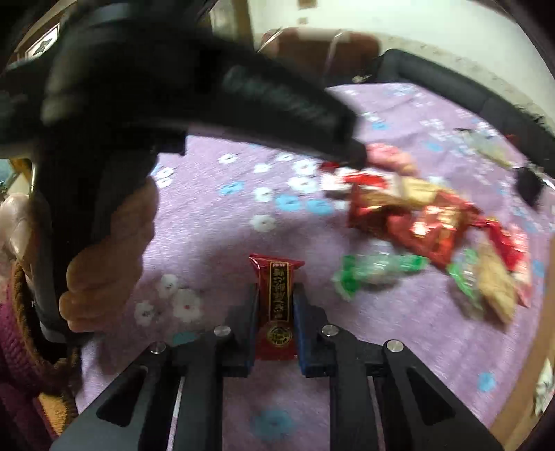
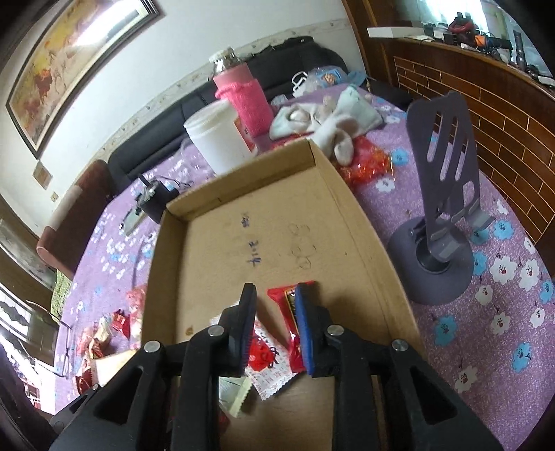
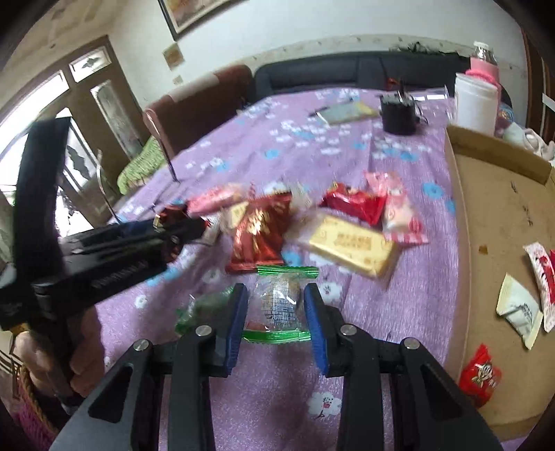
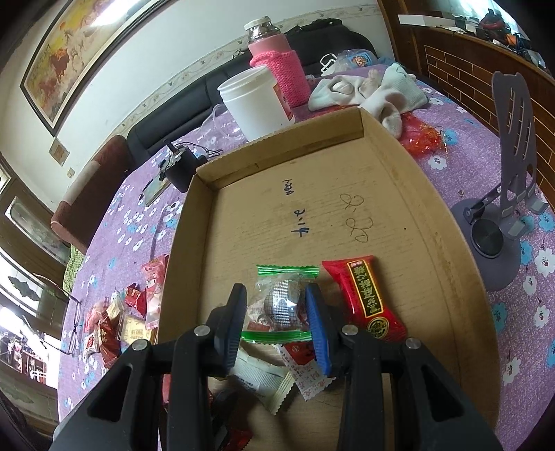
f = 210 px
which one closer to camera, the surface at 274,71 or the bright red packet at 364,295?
bright red packet at 364,295
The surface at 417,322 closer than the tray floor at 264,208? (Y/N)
Y.
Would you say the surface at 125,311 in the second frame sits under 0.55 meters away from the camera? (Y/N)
Y.
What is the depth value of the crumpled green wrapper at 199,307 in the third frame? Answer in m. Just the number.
0.152
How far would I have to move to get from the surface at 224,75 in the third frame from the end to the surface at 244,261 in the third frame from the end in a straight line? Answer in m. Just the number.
0.325
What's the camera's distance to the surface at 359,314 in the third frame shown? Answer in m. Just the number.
0.130
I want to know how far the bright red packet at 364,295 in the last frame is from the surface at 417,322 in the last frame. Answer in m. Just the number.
0.043
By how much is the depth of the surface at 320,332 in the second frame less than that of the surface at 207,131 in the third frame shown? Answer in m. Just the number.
1.257
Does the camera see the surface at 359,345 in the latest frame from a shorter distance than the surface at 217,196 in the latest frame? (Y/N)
Y.
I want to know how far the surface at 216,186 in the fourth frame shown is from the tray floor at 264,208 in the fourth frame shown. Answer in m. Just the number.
0.087
